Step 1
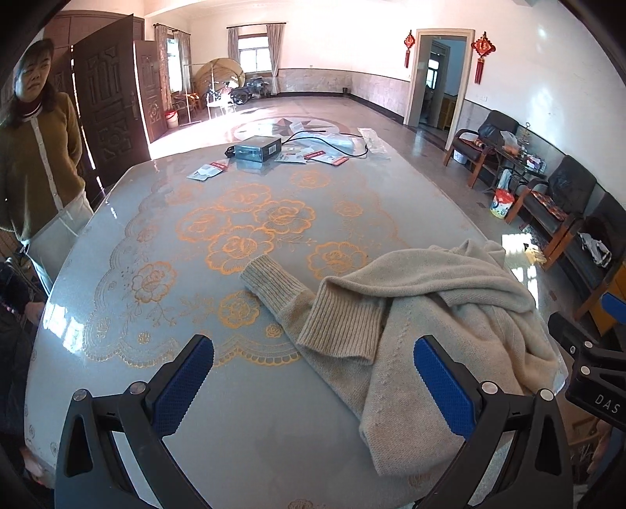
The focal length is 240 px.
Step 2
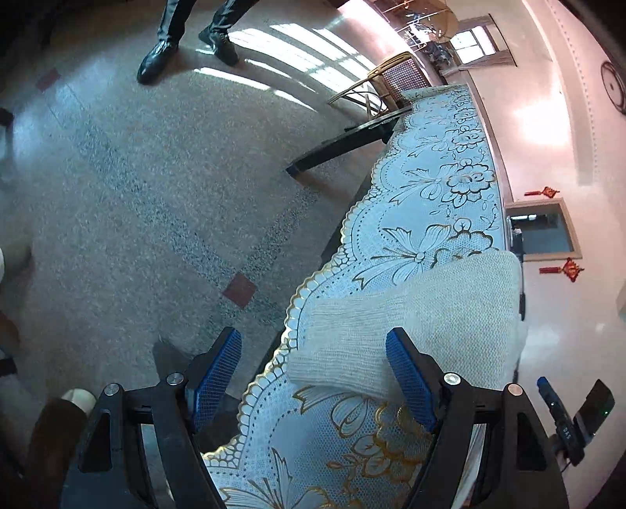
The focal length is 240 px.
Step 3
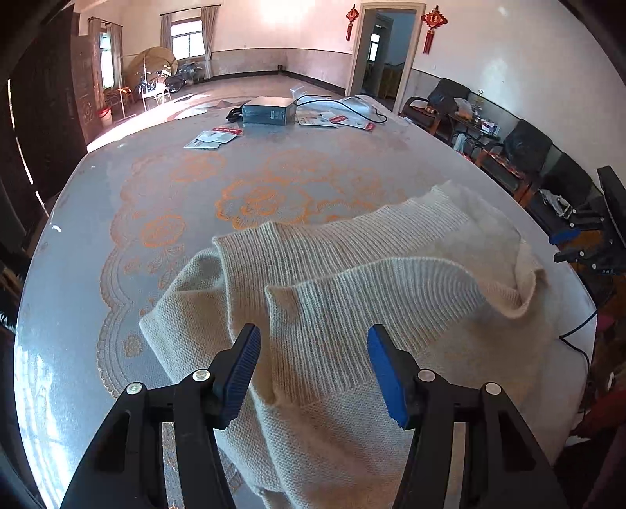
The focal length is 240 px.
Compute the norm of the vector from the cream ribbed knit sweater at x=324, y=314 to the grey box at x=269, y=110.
45.5 cm
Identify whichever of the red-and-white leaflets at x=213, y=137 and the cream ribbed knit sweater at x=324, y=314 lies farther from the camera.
the red-and-white leaflets
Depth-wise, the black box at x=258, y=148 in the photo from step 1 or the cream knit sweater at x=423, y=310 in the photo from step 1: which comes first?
the cream knit sweater
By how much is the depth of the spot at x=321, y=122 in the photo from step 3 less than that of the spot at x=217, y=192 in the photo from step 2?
27.4 cm
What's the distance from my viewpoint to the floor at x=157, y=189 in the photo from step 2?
61.4 cm
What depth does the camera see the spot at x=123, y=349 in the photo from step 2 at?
51.4 cm
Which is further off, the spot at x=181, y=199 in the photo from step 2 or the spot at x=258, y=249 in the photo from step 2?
the spot at x=258, y=249 in the photo from step 2
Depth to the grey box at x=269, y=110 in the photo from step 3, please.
42.4 cm
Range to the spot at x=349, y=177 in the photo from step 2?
116.2 cm
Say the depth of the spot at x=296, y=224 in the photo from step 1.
42.4 cm
